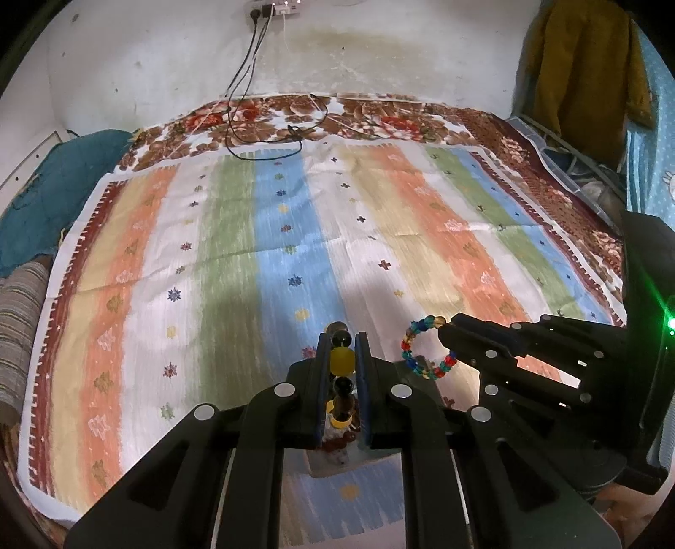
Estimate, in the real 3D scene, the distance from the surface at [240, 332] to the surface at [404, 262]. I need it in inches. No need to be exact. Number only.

11

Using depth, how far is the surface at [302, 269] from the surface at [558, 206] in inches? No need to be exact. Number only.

36

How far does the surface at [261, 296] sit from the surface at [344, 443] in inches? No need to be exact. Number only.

9

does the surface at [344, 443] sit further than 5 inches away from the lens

Yep

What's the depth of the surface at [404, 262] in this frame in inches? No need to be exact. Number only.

16

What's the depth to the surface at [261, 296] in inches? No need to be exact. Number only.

14

